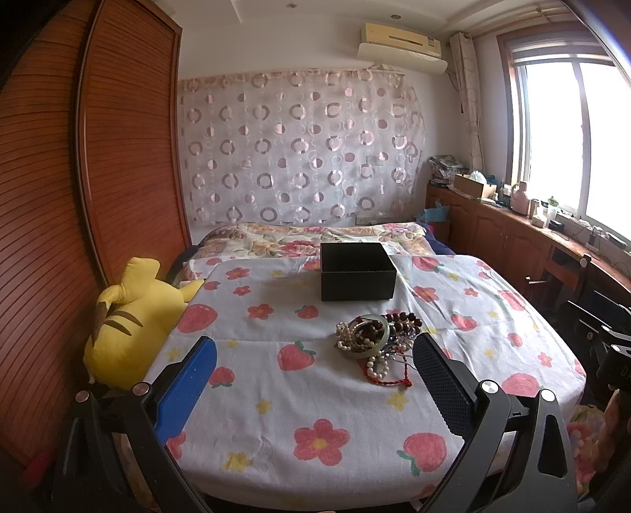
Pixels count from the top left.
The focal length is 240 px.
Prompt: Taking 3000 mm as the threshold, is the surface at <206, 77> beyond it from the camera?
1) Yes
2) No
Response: 2

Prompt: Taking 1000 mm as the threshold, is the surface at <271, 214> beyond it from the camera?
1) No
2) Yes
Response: 2

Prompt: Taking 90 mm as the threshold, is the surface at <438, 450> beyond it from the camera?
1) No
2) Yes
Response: 2

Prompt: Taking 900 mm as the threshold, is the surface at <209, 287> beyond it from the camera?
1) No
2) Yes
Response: 1

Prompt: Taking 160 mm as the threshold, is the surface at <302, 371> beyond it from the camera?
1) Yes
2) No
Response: 1

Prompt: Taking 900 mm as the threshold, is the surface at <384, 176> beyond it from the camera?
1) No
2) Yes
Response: 2

